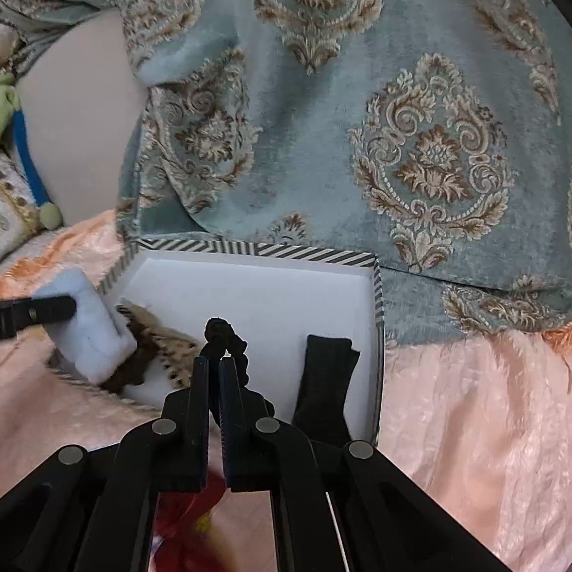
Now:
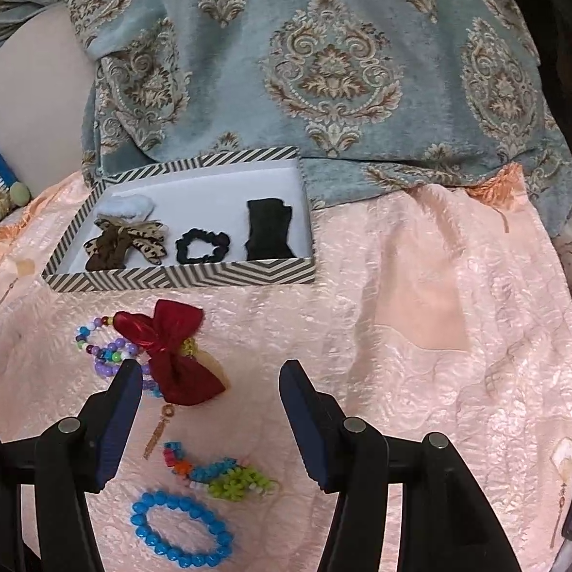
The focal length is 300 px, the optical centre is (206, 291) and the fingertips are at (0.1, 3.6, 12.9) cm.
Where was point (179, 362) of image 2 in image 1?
[189, 552]
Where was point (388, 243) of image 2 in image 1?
[454, 415]
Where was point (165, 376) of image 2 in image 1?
[170, 570]
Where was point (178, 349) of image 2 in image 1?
[190, 529]
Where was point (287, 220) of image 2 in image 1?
[350, 370]
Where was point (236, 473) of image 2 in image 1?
out of view
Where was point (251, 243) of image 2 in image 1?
[302, 399]
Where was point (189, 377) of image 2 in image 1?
[196, 569]
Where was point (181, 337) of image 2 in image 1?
[195, 514]
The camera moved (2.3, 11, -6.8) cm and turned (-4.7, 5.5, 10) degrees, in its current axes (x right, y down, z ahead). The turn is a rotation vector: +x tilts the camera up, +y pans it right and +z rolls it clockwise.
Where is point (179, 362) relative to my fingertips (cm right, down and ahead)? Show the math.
Same point in image 1: (189, 552)
Lens distortion: too large to triangulate
Estimated depth ≈ 22.6 cm
Right of the camera ≈ -2.0 cm
Down from the camera ≈ 5.5 cm
Offset = (right, down, depth) - fingertips = (-2.0, 5.5, 22.6) - (0.1, 3.6, 12.9) = (-2.1, 1.9, 9.7) cm
Between the fingers? no
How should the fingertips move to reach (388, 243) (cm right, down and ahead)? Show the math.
Same point in image 1: (454, 415)
Lens distortion: too large to triangulate
Estimated depth ≈ 28.0 cm
Right of the camera ≈ 19.8 cm
Down from the camera ≈ -5.2 cm
Offset = (right, down, depth) - fingertips = (19.8, -5.2, 28.0) - (0.1, 3.6, 12.9) = (19.7, -8.8, 15.1) cm
Between the fingers? no
